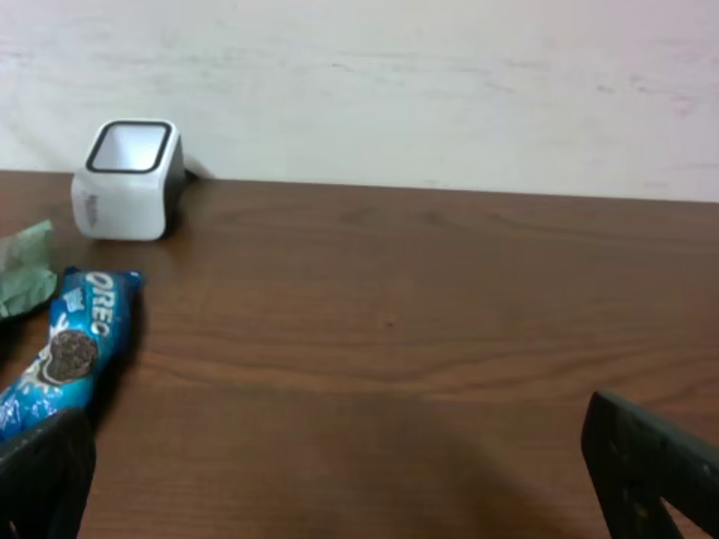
### Find the distance between pixel 487,99 and the camera.
1: 236.1 centimeters 2: 113.8 centimeters 3: 54.9 centimeters
3: 54.9 centimeters

### Is the green packet near 6,270 in front of the scanner near 128,177, as seen from the camera?
1: No 2: Yes
2: Yes

### Report the point-to-point distance between the scanner near 128,177 and the Oreo pack near 63,352.
1: 77.1 centimeters 2: 40.4 centimeters 3: 21.2 centimeters
3: 21.2 centimeters

### The Oreo pack near 63,352 is how far from the camera?
1: 16.5 centimeters 2: 27.8 centimeters 3: 78.8 centimeters 4: 46.8 centimeters
2: 27.8 centimeters

### What is the direct line distance between pixel 339,499 and the green packet near 6,270?
1: 47.9 centimeters 2: 78.4 centimeters 3: 29.3 centimeters
3: 29.3 centimeters

### I'd like the distance from the camera to pixel 277,297.
1: 15.1 centimeters 2: 40.0 centimeters 3: 65.1 centimeters 4: 24.6 centimeters
2: 40.0 centimeters

### Let me know the depth of pixel 349,451.
1: 19.7 centimeters 2: 28.1 centimeters
2: 28.1 centimeters

